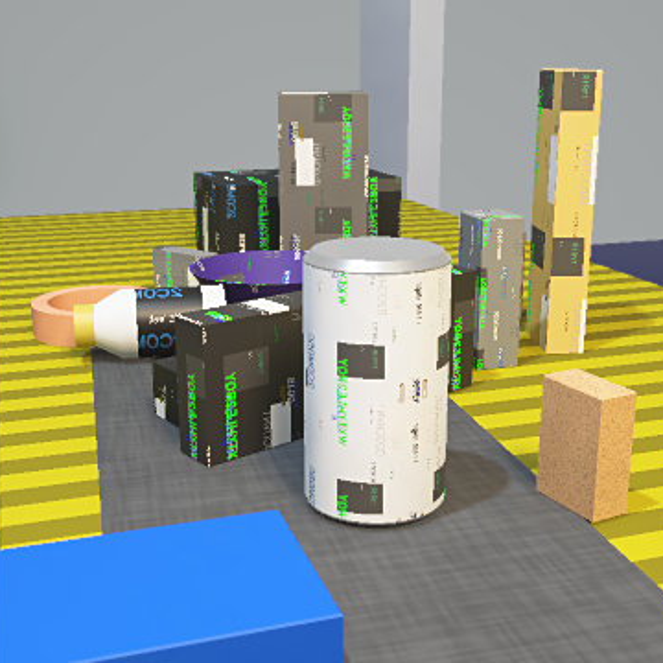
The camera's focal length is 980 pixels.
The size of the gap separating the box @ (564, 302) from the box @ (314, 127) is 193mm.
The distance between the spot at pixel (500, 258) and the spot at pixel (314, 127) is 282mm.
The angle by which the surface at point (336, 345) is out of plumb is 0 deg.
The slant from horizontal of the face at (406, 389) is 90 deg.
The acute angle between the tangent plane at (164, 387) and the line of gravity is 0 deg.
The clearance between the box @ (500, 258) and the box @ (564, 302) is 33mm.
